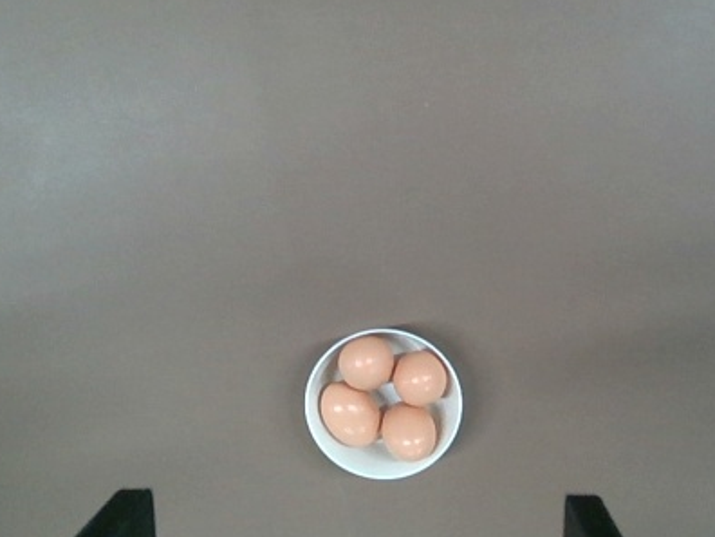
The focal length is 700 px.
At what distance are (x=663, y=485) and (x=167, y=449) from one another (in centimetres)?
41.7

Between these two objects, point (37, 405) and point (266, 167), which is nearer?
point (266, 167)

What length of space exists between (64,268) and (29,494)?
198mm

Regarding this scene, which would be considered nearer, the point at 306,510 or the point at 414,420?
the point at 414,420

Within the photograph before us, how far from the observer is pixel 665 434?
0.56 meters

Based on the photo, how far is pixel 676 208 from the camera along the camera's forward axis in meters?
0.54

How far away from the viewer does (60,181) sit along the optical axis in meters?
0.57

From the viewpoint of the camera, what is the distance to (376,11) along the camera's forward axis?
1.739ft

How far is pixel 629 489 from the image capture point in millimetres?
573

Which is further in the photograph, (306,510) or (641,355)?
(306,510)

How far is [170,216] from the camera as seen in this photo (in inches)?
22.33

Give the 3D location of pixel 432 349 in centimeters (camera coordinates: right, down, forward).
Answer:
(5.7, 6.2, 53.0)

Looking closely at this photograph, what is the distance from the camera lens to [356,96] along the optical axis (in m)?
0.54

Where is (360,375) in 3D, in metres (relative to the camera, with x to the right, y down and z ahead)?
(0.003, 0.079, 0.522)

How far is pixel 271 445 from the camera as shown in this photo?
592mm

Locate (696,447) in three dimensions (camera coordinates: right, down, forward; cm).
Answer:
(28.2, 14.9, 56.3)

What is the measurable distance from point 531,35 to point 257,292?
295mm

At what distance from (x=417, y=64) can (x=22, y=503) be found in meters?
0.49

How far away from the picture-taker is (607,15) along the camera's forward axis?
517mm

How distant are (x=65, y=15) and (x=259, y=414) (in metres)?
0.35

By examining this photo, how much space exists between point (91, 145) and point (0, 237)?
10.7 centimetres
